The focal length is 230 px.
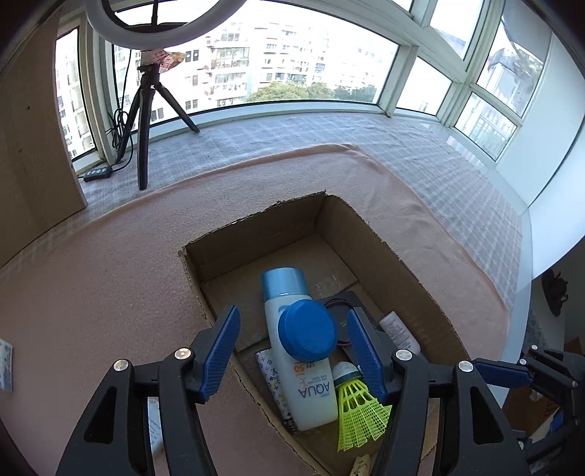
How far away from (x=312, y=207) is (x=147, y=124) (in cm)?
27.9

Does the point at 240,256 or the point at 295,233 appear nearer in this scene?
the point at 240,256

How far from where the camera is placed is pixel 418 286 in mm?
191

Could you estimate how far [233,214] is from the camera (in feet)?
0.93

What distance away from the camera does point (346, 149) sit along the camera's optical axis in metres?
0.43

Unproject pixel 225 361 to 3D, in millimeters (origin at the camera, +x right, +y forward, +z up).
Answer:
(-29, 84, -47)

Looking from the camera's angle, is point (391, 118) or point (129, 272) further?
point (391, 118)

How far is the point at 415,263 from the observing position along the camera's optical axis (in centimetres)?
29.1

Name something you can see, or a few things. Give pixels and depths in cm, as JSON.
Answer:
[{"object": "round blue plastic lid", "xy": [307, 330], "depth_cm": 15.2}, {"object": "white sunscreen bottle", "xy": [304, 370], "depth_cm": 15.4}, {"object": "brown cardboard box", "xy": [399, 264], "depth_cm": 20.2}]

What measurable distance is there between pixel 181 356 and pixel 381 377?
2.86 inches

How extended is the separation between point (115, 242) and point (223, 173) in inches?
7.52

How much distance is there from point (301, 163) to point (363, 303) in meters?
0.26

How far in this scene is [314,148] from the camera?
15.95 inches

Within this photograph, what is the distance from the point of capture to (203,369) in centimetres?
6.6

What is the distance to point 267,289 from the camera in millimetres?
195

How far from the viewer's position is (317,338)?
0.15 metres

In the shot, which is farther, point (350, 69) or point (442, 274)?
point (350, 69)

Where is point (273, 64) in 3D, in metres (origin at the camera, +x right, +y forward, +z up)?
(-0.050, 0.413, 0.456)
